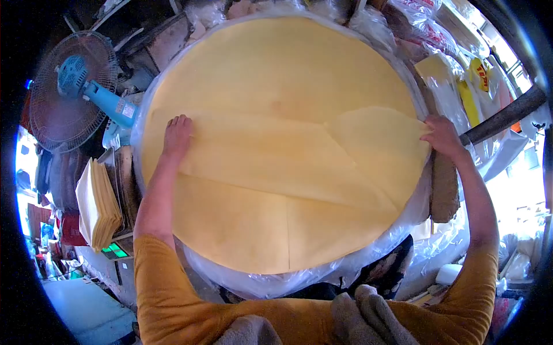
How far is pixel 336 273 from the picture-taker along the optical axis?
21.48 inches

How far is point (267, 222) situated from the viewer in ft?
1.29

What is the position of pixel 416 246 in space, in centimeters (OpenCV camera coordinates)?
(61.0, 36.5, 61.5)

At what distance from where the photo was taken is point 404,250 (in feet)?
1.32

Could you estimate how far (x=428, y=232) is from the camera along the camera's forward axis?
1.738 ft

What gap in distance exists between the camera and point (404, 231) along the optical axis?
0.38 metres

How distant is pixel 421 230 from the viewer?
1.754 feet

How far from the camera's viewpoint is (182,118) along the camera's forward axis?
0.38 metres

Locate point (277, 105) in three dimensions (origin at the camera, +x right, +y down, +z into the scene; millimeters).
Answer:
(-25, -167, 449)

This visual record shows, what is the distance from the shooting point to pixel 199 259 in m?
0.34

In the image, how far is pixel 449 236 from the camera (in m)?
0.61

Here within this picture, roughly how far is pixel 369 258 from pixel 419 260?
56.6 centimetres

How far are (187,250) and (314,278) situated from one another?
32.3 centimetres

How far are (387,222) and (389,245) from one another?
0.07 meters

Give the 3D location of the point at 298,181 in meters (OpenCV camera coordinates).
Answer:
(0.025, 0.028, 0.410)

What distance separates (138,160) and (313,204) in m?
0.50

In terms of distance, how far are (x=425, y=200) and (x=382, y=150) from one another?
0.691ft

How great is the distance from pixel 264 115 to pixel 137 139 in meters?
0.40
